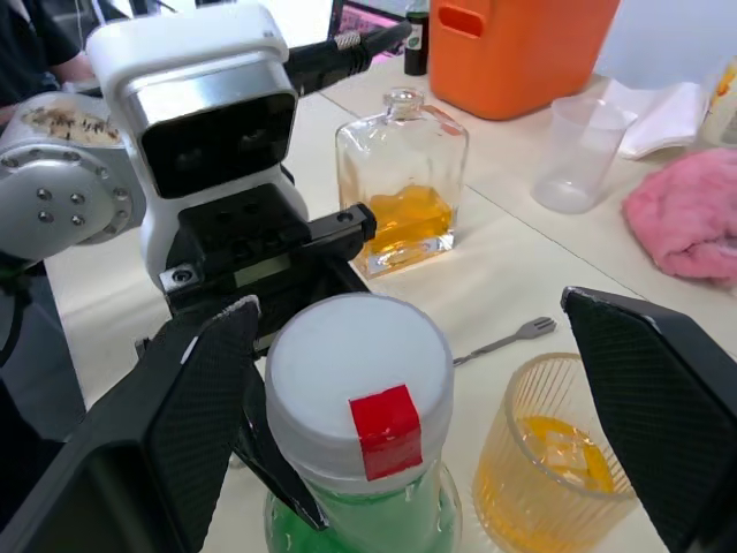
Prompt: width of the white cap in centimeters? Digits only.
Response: 3.4

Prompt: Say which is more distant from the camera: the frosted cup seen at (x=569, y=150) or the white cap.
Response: frosted cup

